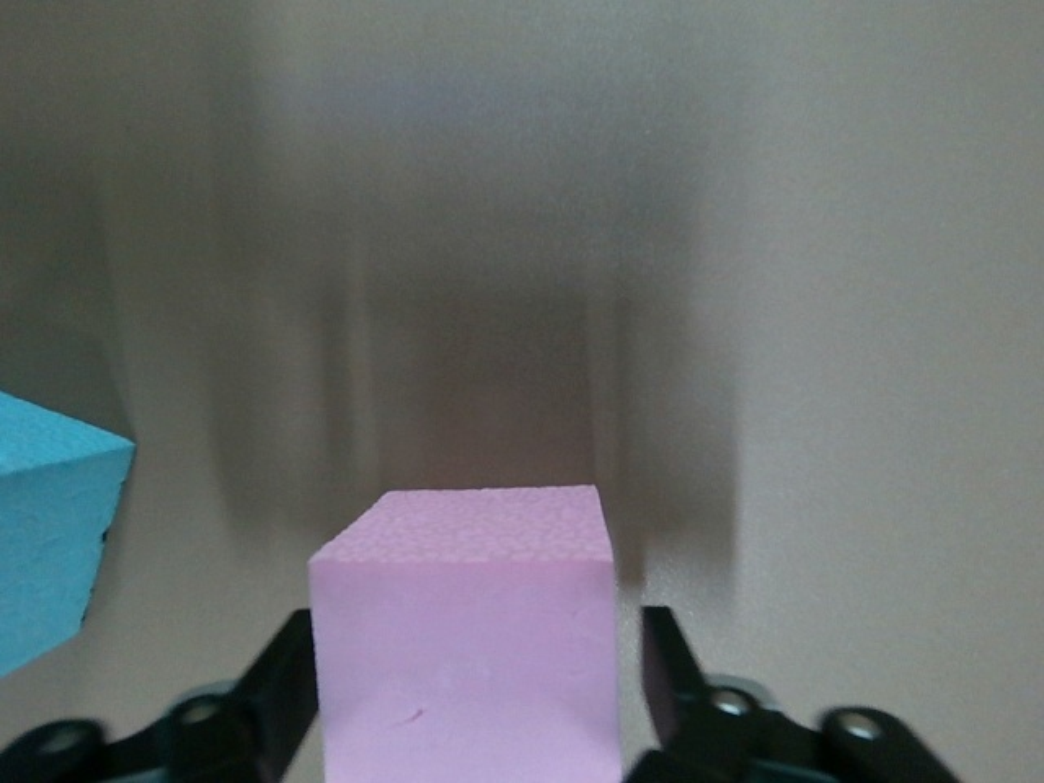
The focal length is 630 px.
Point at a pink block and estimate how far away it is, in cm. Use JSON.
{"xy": [465, 604], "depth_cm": 11.7}
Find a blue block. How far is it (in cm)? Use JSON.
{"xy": [62, 465], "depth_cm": 15.8}
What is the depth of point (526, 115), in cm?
16.6
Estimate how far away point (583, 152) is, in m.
0.166
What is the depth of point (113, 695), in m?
0.186
